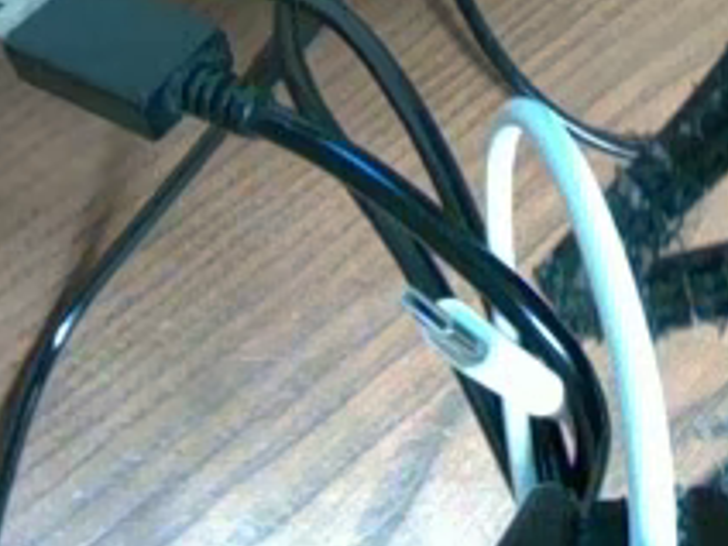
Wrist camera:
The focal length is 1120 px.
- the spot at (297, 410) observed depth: 27.2 cm
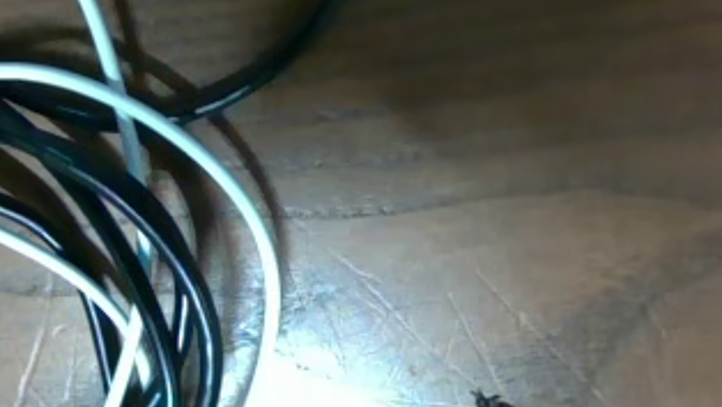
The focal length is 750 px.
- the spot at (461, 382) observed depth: 15.6 cm
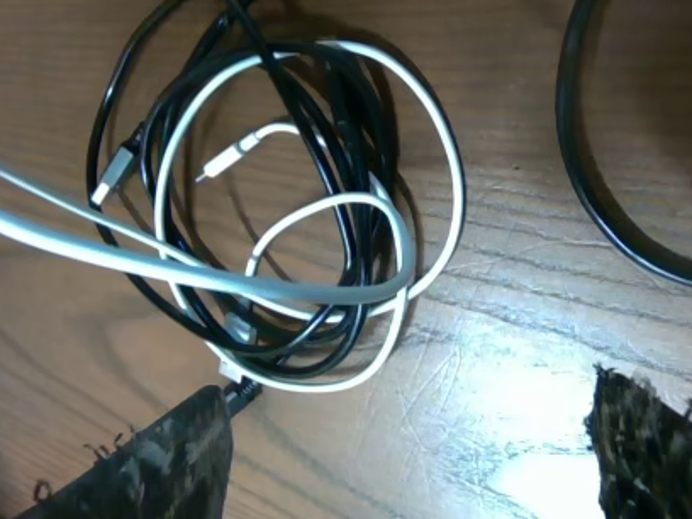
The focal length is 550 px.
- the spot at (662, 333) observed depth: 14.3 cm
